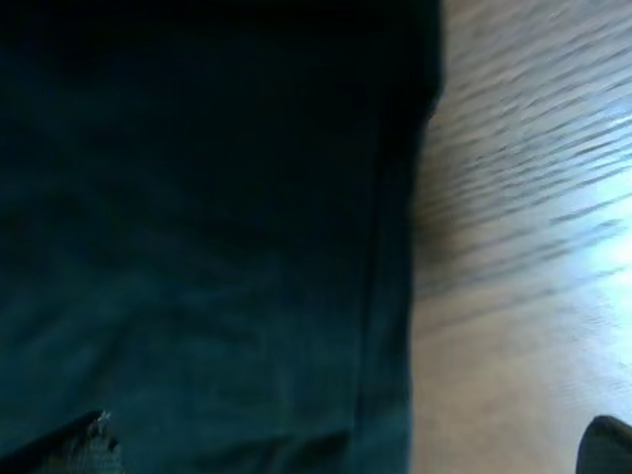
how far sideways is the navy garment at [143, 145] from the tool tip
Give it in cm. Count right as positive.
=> -4.6
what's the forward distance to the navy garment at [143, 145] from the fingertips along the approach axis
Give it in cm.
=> 3.8
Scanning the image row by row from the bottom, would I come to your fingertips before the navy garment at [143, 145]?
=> yes
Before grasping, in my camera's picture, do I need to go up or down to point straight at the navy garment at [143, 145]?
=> up
